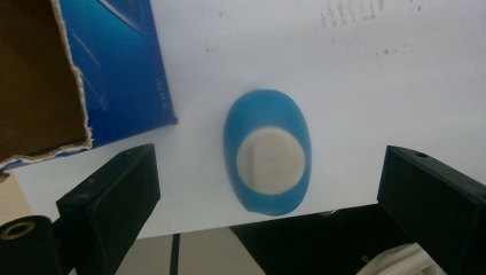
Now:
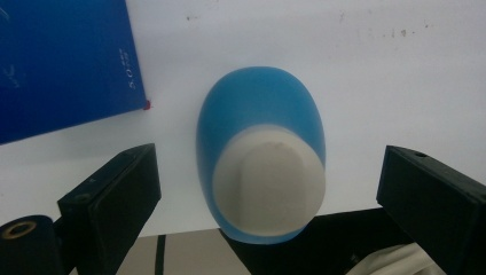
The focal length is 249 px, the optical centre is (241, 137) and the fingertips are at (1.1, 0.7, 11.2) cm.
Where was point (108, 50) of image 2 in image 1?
[146, 79]
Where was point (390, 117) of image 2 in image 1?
[380, 125]
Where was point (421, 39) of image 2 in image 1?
[402, 56]
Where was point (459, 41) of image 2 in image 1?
[435, 57]
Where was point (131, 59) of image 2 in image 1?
[163, 84]
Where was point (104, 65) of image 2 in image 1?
[146, 90]
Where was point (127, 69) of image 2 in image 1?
[161, 93]
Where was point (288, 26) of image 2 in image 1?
[287, 52]
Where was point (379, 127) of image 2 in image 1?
[372, 134]
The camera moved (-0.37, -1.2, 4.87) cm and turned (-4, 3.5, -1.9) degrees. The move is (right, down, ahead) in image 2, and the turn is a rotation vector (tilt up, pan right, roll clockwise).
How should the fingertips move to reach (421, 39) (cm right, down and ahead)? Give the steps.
Match in image 1: (402, 56)
Lens distortion: small
Corrected for the turn = (402, 56) rotated by (4, -3.5, 1.9) degrees = (388, 45)
Parallax in x = 388 - 421 = -33 px
Pixels from centre = 388 - 241 = 147 px
Depth = (focal length * move right - pixels from centre * move ahead) / parallax = (249 * (-0.37) - 147 * 4.87) / (-33) = (-92.13 - 715.89) / (-33) = -808.02 / (-33) = 24.5 cm
Right of the camera ~ 17.9 cm
Down from the camera ~ -9.8 cm
From the fingertips = (right, down, depth) - fingertips = (17.9, -9.8, 24.5) - (1.1, 0.7, 11.2) = (16.8, -10.5, 13.3) cm
Between the fingers? no
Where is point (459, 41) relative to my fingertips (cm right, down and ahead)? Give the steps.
Match in image 1: (435, 57)
Lens distortion: small
Corrected for the turn = (435, 57) rotated by (4, -3.5, 1.9) degrees = (419, 48)
Parallax in x = 419 - 459 = -40 px
Pixels from centre = 419 - 241 = 178 px
Depth = (focal length * move right - pixels from centre * move ahead) / parallax = (249 * (-0.37) - 178 * 4.87) / (-40) = (-92.13 - 866.86) / (-40) = -958.99 / (-40) = 24.0 cm
Right of the camera = (x - centre x) * depth / focal length = (459 - 241) * 24.0 / 249 = 21.0 cm
Down from the camera = (y - centre y) * depth / focal length = (41 - 137) * 24.0 / 249 = -9.3 cm
From the fingertips = (right, down, depth) - fingertips = (21.0, -9.3, 24.0) - (1.1, 0.7, 11.2) = (19.9, -10.0, 12.8) cm
Between the fingers? no
